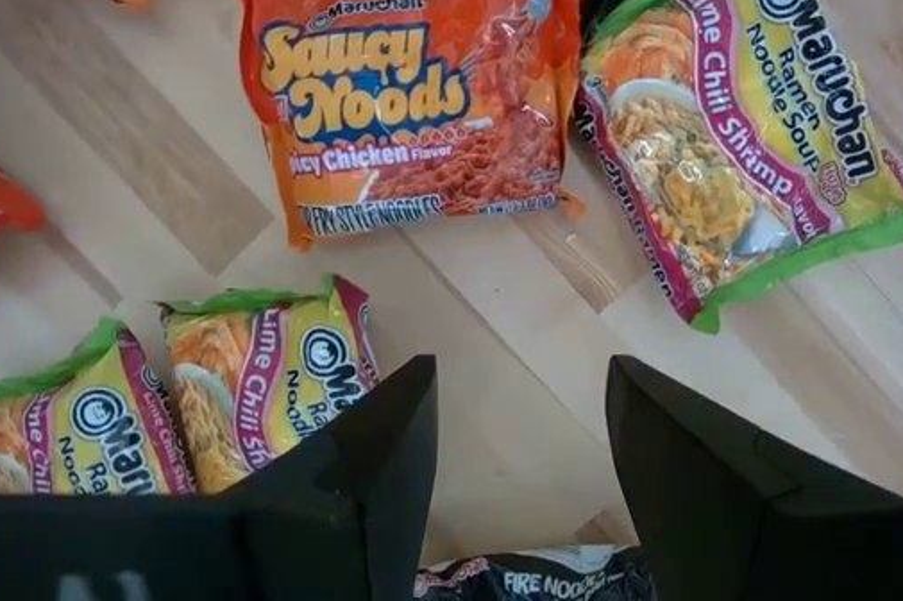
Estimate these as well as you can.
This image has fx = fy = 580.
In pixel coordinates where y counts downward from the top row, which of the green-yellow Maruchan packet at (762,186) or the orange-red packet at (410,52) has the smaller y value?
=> The orange-red packet
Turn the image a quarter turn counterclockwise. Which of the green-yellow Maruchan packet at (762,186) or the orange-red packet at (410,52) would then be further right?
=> The green-yellow Maruchan packet
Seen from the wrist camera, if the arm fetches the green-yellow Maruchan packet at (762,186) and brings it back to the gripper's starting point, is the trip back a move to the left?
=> Yes
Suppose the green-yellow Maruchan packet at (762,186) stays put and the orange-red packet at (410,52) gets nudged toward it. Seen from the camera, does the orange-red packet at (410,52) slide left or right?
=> Right
